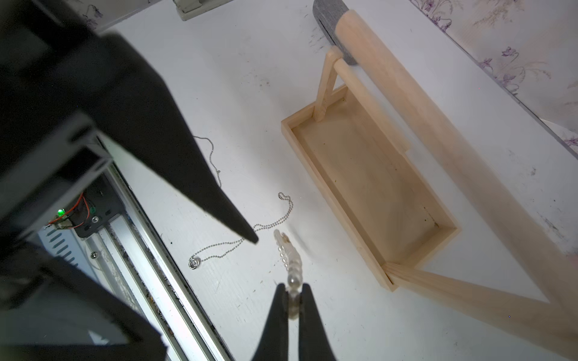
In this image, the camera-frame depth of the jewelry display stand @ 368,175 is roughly 0.371 m.
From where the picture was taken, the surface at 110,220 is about 0.327 m away.
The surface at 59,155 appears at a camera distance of 0.058 m.
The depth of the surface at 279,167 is 0.368 m.
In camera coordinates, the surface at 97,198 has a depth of 0.328 m.
